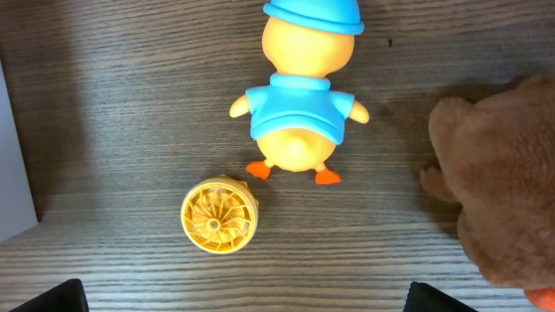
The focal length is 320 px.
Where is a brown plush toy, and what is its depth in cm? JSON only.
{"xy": [499, 137], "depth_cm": 14.6}
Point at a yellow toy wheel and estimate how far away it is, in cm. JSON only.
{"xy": [218, 212], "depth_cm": 21.2}
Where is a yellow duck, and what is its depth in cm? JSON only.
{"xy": [301, 112], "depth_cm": 17.0}
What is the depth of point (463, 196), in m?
0.172
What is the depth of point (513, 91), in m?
0.155
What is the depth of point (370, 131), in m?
0.211
